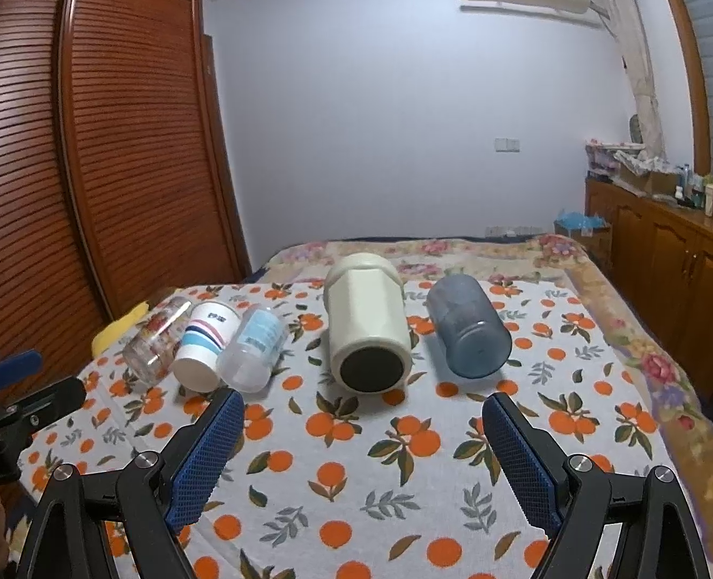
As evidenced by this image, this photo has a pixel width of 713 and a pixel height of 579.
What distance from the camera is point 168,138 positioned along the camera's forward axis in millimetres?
975

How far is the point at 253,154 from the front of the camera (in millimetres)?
2209

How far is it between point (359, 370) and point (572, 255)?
1.204 meters

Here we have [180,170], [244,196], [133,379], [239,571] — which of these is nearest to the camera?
[239,571]

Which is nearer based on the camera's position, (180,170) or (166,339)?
(166,339)

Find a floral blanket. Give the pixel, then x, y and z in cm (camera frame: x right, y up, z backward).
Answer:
(425, 253), at (28.8, 15.4, -135.9)

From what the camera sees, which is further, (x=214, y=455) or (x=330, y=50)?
(x=330, y=50)

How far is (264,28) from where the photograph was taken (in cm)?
174.5

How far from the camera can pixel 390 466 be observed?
215 millimetres

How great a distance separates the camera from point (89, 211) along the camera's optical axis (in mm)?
677

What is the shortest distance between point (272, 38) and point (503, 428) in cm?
256.5

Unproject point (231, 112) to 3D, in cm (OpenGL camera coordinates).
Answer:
(-93.3, 132.2, -208.2)

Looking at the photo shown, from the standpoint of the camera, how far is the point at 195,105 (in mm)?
1095

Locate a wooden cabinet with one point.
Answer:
(693, 269)

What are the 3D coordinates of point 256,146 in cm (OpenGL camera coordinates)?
(-72.9, 104.6, -217.4)

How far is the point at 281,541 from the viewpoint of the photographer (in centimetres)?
16.4

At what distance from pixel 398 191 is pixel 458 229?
1.603ft

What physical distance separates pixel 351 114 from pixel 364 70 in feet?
1.063

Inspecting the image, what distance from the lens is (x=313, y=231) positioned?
7.861 feet
